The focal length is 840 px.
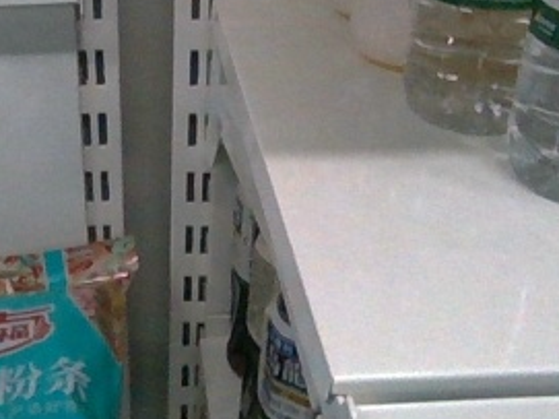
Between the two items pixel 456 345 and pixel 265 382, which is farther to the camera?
pixel 265 382

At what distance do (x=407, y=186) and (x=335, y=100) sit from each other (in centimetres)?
8.1

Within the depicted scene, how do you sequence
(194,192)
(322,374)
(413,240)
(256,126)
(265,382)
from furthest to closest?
(194,192) → (265,382) → (256,126) → (413,240) → (322,374)

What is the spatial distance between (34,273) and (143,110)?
5.74 inches

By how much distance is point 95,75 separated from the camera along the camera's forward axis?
1.869ft

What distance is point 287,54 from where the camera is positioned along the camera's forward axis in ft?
1.522

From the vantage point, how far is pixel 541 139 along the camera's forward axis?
1.126 ft

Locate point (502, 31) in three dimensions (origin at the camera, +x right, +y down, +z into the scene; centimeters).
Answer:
(9.2, -7.5, 36.6)

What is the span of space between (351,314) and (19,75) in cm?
35.3

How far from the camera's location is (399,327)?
281 mm

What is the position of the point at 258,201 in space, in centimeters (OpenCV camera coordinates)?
(-1.0, -0.4, 38.2)

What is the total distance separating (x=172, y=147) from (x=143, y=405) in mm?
274

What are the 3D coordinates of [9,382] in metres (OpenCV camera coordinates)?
(-0.166, 0.107, 0.503)

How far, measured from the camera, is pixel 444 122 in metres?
0.400

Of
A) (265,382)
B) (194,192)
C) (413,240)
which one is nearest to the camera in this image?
(413,240)

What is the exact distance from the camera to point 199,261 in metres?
0.672

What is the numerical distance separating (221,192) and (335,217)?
0.309 m

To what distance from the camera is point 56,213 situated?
2.018 feet

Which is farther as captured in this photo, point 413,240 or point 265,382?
point 265,382

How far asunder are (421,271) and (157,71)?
0.330 metres

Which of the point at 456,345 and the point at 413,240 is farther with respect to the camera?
the point at 413,240

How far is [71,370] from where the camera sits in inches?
20.18

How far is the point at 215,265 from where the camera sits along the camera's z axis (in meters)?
0.674
